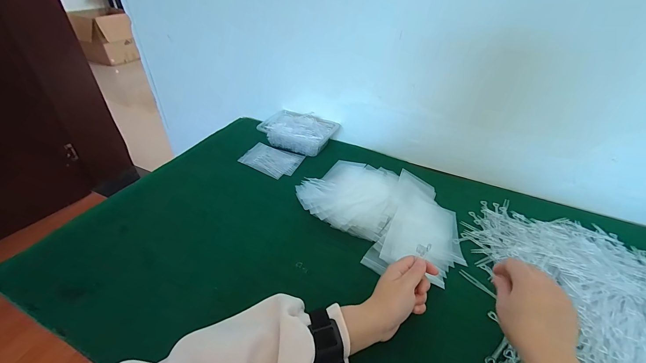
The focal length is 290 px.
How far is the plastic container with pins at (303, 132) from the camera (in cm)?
73.2
